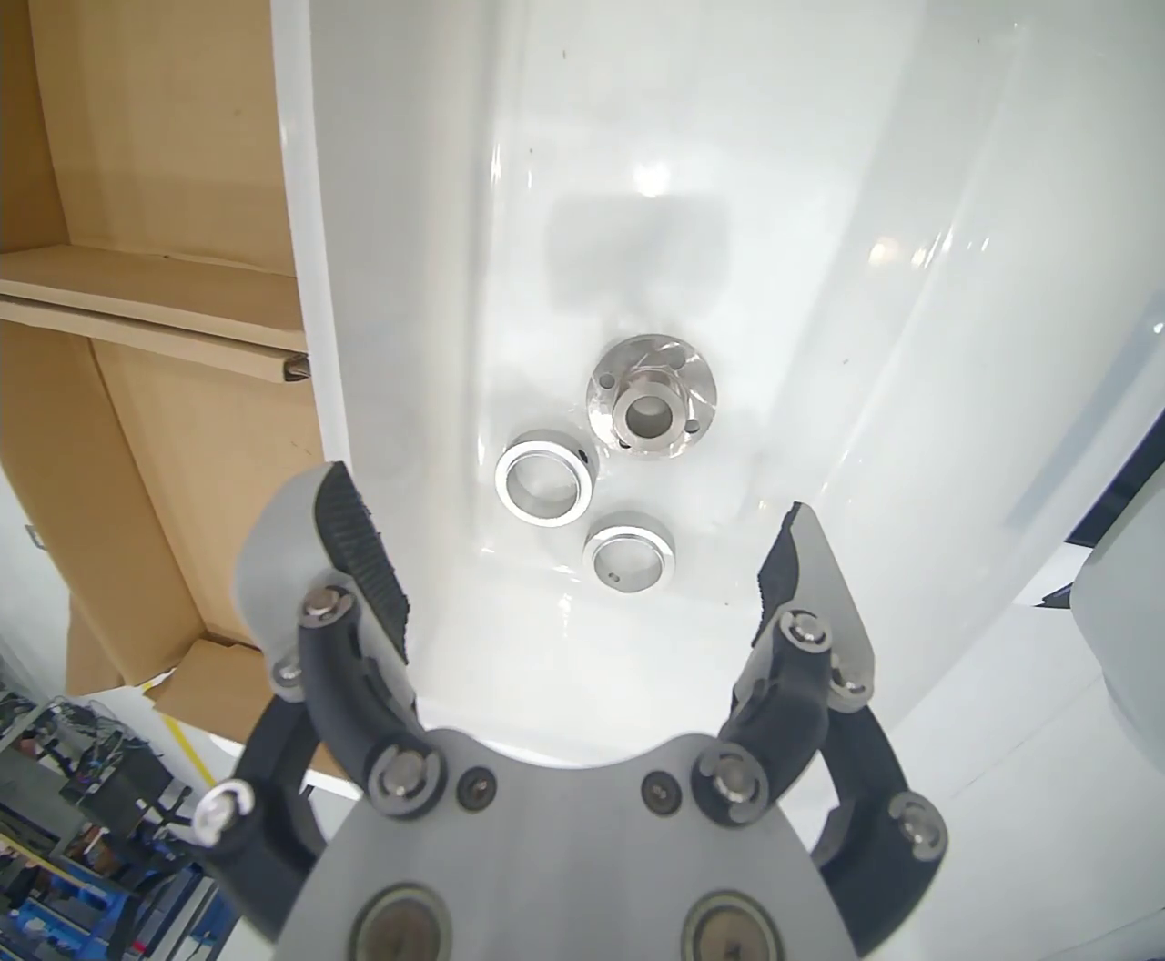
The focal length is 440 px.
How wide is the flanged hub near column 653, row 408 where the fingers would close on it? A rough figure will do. approximately 55 mm
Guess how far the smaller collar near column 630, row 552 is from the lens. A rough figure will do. approximately 236 mm
